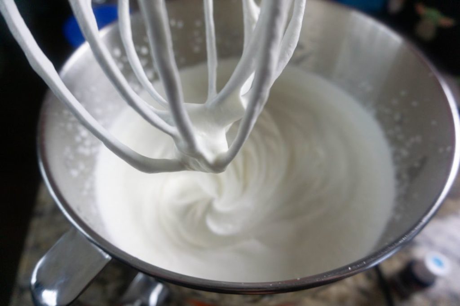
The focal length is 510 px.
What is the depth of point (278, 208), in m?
0.29
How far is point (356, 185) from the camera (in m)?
0.29
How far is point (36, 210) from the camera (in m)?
0.30
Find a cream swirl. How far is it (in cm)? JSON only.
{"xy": [259, 192], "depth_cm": 29.5}
